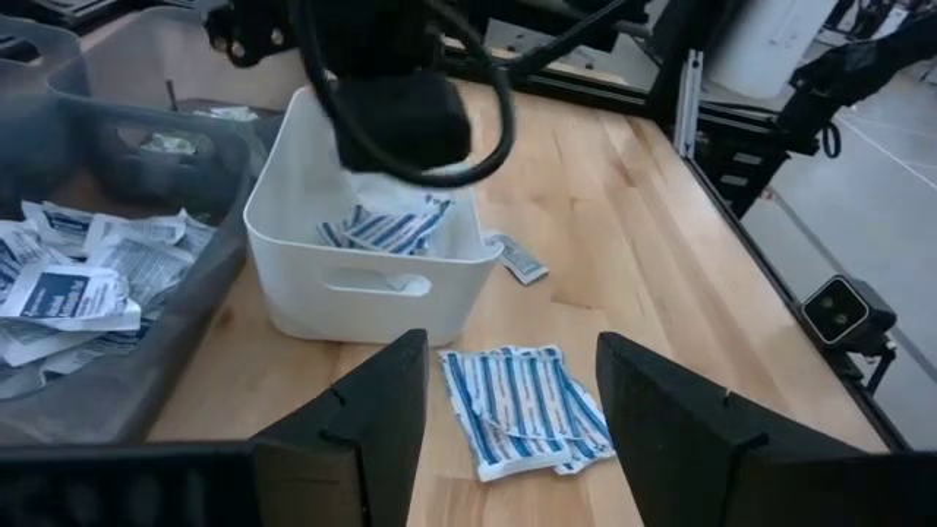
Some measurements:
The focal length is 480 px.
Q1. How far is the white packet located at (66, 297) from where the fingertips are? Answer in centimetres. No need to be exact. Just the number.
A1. 23

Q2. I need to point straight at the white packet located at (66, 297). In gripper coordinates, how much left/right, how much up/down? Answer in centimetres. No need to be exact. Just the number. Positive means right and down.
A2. (-20, 3)

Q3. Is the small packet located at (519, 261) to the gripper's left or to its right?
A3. right

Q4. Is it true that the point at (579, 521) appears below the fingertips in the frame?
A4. yes

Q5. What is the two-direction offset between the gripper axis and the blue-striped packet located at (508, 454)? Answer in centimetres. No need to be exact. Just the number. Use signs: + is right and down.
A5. (1, 13)

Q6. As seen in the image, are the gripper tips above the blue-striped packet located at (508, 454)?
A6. yes

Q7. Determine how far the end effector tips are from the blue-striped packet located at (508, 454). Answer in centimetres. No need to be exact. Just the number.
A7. 17

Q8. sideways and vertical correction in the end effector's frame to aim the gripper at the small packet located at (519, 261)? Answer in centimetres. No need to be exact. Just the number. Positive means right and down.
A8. (3, 7)

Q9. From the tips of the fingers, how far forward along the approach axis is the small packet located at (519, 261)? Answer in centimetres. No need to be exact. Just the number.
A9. 27

